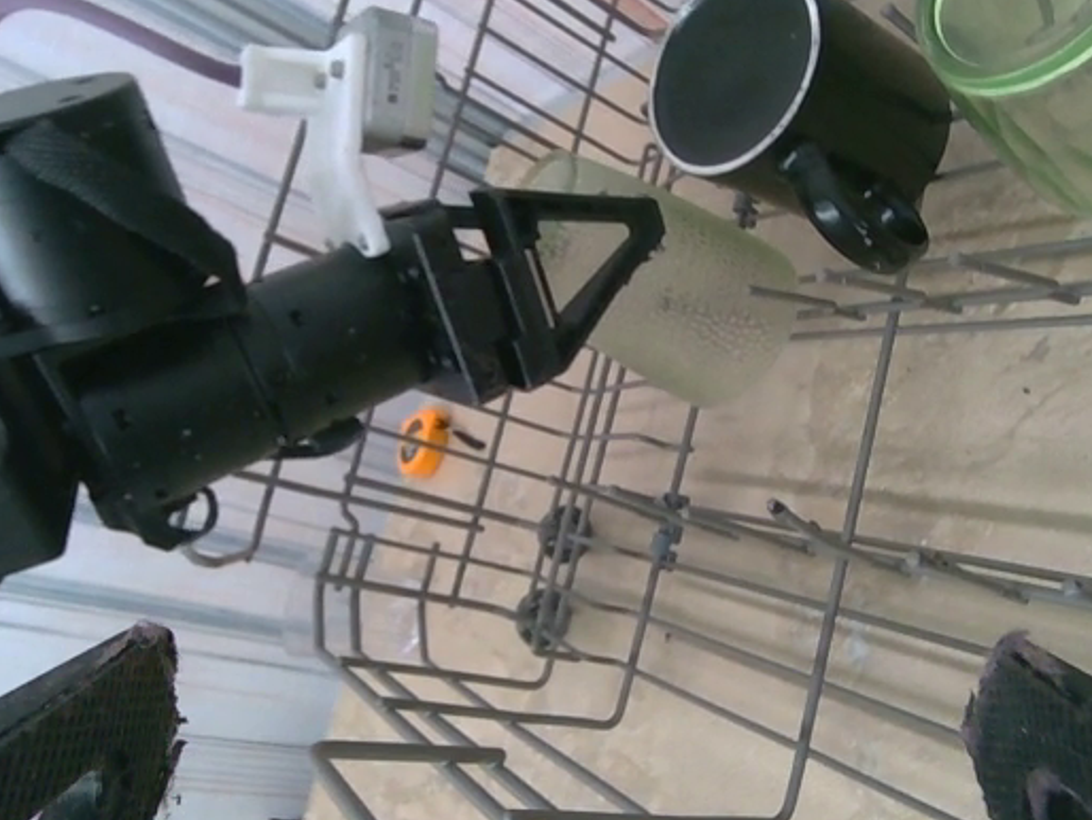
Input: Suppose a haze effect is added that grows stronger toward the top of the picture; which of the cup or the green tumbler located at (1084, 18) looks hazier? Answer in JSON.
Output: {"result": "the green tumbler"}
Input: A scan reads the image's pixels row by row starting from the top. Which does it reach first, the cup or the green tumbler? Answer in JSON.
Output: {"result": "the green tumbler"}
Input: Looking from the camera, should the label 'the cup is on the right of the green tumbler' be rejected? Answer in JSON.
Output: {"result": "yes"}
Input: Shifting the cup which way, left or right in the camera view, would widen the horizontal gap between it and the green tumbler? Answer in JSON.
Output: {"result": "left"}
